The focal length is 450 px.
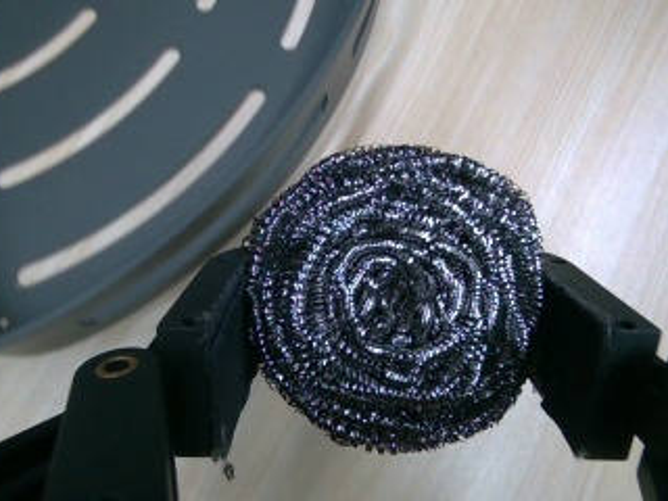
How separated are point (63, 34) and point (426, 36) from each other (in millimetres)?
153

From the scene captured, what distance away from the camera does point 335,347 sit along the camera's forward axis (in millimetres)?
81

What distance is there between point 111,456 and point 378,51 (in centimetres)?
18.2

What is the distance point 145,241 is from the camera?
17.5 cm

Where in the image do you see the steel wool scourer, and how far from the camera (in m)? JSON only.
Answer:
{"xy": [393, 299], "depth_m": 0.080}

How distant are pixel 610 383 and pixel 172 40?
197 mm

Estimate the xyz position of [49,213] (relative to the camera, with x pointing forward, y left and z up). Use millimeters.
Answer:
(177, 110, 14)

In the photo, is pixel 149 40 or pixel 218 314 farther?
pixel 149 40

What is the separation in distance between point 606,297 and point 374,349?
4.1 cm

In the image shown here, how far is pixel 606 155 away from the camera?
7.30 inches

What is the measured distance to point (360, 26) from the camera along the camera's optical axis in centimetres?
16.9

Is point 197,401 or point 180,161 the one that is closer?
point 197,401

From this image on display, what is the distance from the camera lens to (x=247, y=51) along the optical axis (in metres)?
0.190

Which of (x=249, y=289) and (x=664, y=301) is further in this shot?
(x=664, y=301)

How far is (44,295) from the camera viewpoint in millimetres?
171

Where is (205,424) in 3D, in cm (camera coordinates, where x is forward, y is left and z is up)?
(7.1, 2.0, -2.7)

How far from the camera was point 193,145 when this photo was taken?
18.2 cm

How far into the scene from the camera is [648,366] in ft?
0.224
